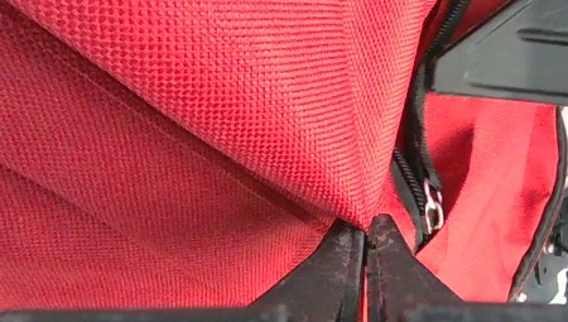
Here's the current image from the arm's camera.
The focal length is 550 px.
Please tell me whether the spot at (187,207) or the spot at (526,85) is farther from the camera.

the spot at (526,85)

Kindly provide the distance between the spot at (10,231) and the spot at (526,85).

162 mm

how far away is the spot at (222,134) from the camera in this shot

102 mm

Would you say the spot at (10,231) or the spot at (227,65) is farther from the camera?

the spot at (10,231)

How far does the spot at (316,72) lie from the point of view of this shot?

113 mm

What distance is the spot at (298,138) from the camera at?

108 mm

